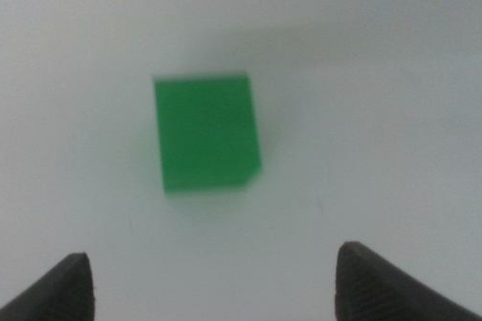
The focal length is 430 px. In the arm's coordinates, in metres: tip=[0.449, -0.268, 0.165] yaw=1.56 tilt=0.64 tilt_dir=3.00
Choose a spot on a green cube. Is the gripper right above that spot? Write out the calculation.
Green cube: at (208, 137)
Going straight down, the gripper lands at: (198, 280)
Error right in the picture ≈ 0.005 m
Error up in the picture ≈ 0.069 m
Picture right, in the arm's axes = (cos(yaw), sin(yaw)) = (cos(1.56), sin(1.56)) = (0.011, 1.000)
Picture up, in the arm's axes = (-sin(yaw), cos(yaw)) = (-1.000, 0.011)
Move = error right * picture right + error up * picture up = 0.005 * (0.011, 1.000) + 0.069 * (-1.000, 0.011) = (-0.069, 0.006) m
Target = tip + move = (0.449, -0.268) + (-0.069, 0.006) = (0.380, -0.262) m
Length of the move = sqrt((-0.069)^2 + 0.006^2) = 0.069 m
Lined up (within 0.02 m)? 0.069 >= 0.02, so no
